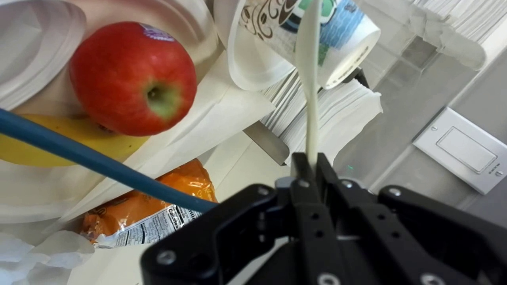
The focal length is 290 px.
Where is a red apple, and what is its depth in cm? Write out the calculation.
Position in the image: (134, 79)
Edge pixels: (85, 110), (183, 47)
Span in the image = sqrt((183 - 85)**2 + (110 - 47)**2) = 117 px
Actual span ~ 7.1 cm
Depth = focal length * actual span / span in the image = 290 * 7.1 / 117 = 17.6 cm
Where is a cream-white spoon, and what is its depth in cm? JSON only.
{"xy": [311, 98], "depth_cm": 15.1}
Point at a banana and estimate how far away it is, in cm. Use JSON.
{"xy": [95, 138], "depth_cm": 21.2}
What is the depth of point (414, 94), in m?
0.434
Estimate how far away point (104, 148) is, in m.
0.219
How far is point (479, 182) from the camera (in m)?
0.400
